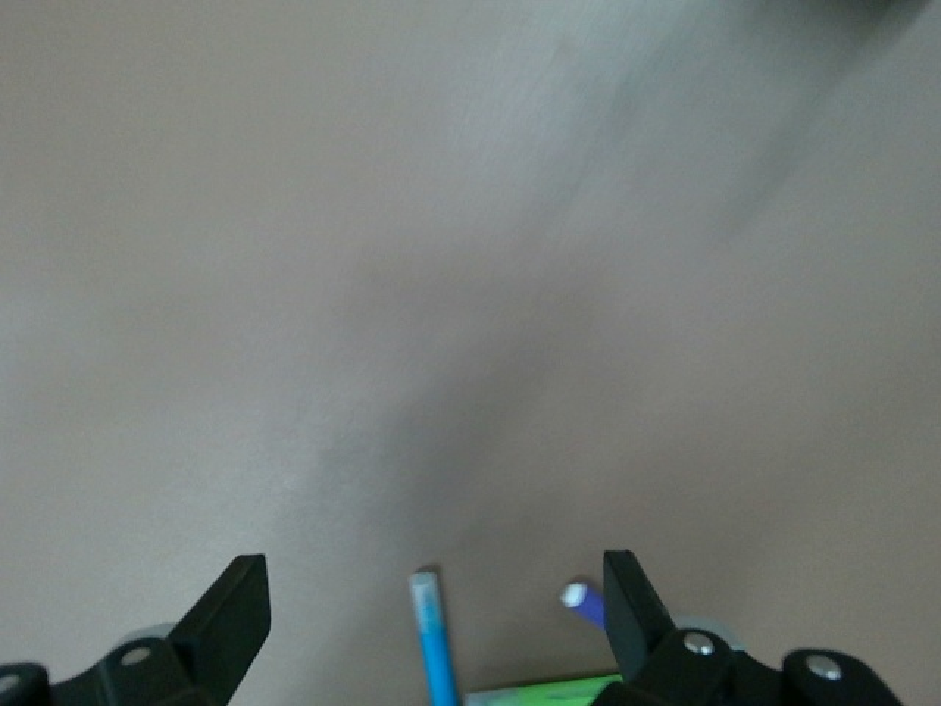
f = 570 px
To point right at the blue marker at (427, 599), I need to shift 0.016 meters to the left and 0.110 meters down.
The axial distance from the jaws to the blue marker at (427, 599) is 0.172 meters.
